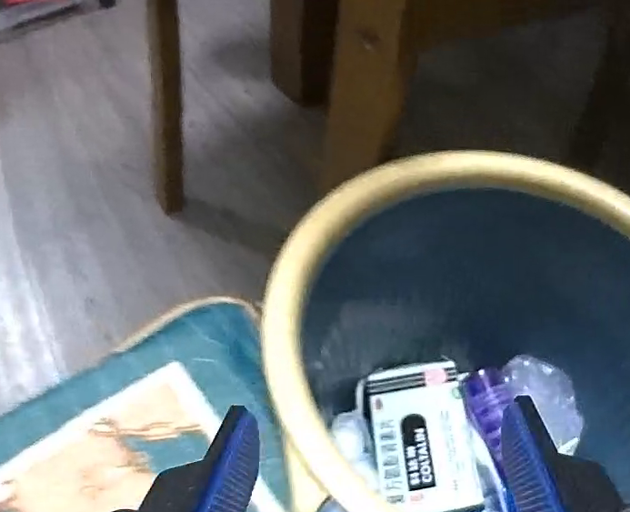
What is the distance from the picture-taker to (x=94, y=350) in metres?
0.548

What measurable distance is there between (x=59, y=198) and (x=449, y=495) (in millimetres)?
616

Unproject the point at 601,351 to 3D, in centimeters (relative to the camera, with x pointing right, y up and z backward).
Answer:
(20.1, -6.7, -35.5)

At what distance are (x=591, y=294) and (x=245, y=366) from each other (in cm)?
23.8

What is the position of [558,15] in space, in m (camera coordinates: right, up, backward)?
(0.164, 0.169, -0.335)

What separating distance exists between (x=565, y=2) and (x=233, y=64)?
713mm

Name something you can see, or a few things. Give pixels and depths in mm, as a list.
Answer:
- purple bottle (488, 405): 387 mm

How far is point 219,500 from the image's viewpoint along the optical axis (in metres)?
0.091

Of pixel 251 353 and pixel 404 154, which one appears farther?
pixel 404 154

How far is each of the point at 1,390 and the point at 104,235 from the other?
23.1cm

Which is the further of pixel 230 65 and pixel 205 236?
pixel 230 65

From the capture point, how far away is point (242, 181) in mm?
727

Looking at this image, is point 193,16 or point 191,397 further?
point 193,16

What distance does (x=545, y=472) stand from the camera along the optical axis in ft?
0.282

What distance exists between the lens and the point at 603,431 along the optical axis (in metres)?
0.350

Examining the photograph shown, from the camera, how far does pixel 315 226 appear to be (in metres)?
0.290

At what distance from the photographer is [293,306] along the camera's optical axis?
25.8cm

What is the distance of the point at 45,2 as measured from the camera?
1069 millimetres
